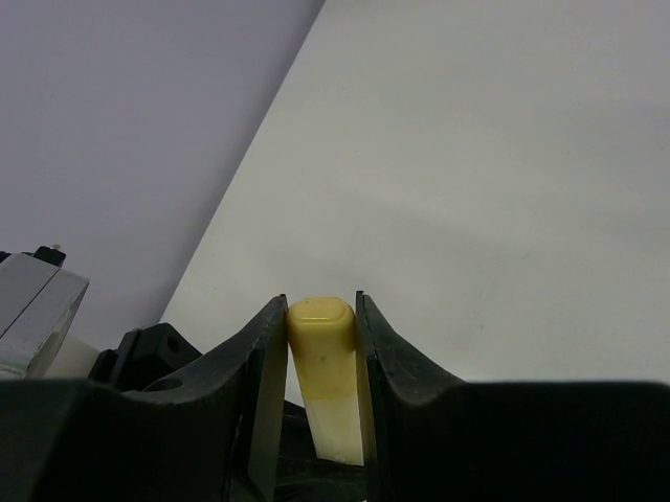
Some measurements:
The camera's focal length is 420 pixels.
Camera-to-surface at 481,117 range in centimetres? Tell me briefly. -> Maybe 28.7 centimetres.
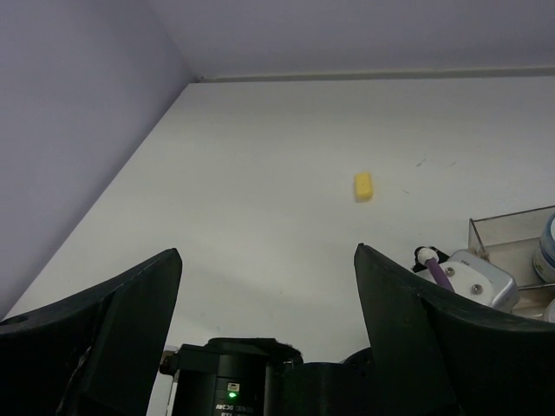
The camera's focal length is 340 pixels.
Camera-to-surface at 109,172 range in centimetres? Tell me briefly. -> Maybe 81.3 centimetres.
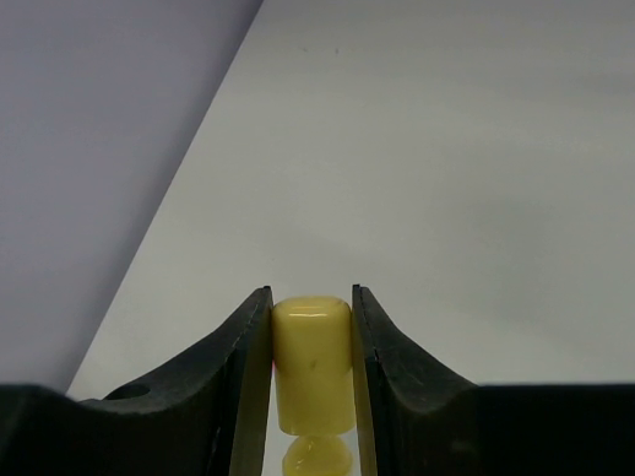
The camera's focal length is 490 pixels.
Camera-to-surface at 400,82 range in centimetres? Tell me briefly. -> Maybe 43.4 centimetres.
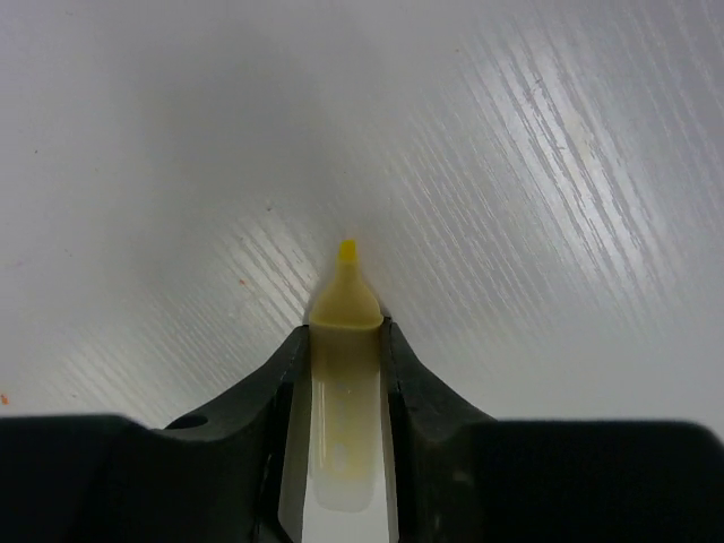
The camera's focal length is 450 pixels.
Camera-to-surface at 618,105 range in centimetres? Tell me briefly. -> Maybe 11.4 centimetres.
